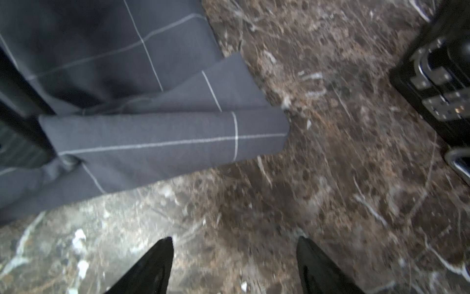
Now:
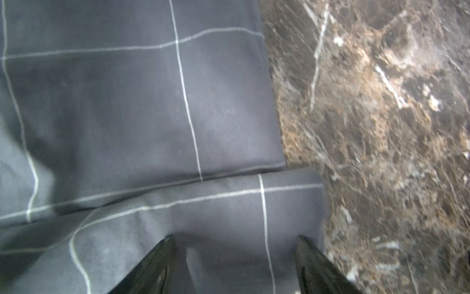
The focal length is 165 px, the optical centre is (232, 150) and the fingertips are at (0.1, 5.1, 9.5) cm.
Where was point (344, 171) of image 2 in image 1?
[260, 22]
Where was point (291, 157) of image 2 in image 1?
[213, 18]
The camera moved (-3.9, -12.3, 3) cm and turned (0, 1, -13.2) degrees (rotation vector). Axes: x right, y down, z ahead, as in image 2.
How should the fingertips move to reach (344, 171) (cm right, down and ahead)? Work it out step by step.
In image 1: (260, 22)
Lens distortion: small, but non-square pixels can throw off triangulation
Depth: about 13.2 cm
Right of the camera = (x - centre x) * depth / focal length = (344 - 232) * 13.2 / 165 = 9.0 cm
Down from the camera = (y - centre y) * depth / focal length = (171 - 150) * 13.2 / 165 = 1.7 cm
Offset = (right, down, depth) - fingertips = (9.0, 1.7, 13.2) - (0.1, 5.1, 9.5) = (8.9, -3.4, 3.7) cm
Would the fingertips close on that exact spot? no
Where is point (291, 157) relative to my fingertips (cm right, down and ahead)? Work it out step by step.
In image 1: (213, 18)
Lens distortion: small
Without the rotation = (213, 18) rotated by (0, -1, 13.2) degrees = (241, 17)
Parallax in y = 17 - 157 = -140 px
Pixels from centre = 17 - 150 = -133 px
Depth = (focal length * move down - pixels from centre * move ahead) / parallax = (165 * (-12.3) - (-133) * 3) / (-140) = (-2029.5 - (-399)) / (-140) = -1630.5 / (-140) = 11.6 cm
Right of the camera = (x - centre x) * depth / focal length = (291 - 232) * 11.6 / 165 = 4.1 cm
Down from the camera = (y - centre y) * depth / focal length = (157 - 150) * 11.6 / 165 = 0.5 cm
Offset = (right, down, depth) - fingertips = (4.1, 0.5, 11.6) - (0.1, 5.1, 9.5) = (4.0, -4.6, 2.1) cm
Would the fingertips close on that exact spot? no
